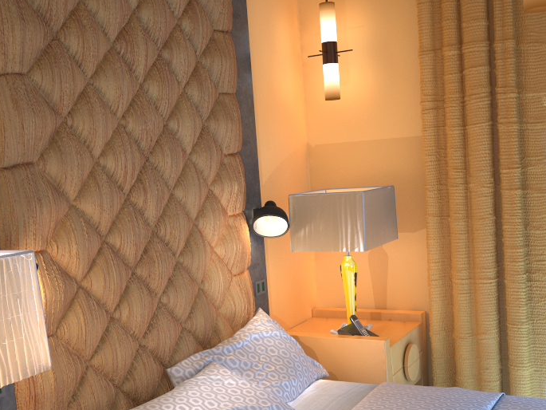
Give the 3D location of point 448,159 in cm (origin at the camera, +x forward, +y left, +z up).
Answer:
(373, -92, 24)

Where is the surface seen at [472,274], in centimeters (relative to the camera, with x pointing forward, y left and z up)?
(374, -106, -37)

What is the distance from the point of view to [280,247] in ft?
13.2

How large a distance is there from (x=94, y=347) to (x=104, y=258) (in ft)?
1.08

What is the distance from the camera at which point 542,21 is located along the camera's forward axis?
3511mm

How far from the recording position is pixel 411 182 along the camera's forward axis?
13.3 feet

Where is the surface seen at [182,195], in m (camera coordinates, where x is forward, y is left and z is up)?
(3.07, 0.39, 0.04)

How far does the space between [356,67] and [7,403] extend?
2745mm

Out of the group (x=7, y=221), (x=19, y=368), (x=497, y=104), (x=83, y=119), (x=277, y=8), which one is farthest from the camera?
(x=277, y=8)

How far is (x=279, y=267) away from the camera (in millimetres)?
3992

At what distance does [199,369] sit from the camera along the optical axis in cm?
298

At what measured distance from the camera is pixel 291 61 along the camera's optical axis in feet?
13.8

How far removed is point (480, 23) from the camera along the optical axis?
3.60 metres

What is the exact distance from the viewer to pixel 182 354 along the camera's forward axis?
3.01 m

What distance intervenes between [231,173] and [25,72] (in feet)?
4.11

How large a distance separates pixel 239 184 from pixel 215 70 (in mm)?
549

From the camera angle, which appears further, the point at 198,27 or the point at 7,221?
the point at 198,27

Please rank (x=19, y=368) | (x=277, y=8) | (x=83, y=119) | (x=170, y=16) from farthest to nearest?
(x=277, y=8)
(x=170, y=16)
(x=83, y=119)
(x=19, y=368)

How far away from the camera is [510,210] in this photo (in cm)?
360

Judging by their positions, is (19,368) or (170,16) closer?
(19,368)

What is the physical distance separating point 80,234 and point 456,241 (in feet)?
6.77

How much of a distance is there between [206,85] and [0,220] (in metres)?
1.28

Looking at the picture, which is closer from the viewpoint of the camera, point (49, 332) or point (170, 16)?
point (49, 332)
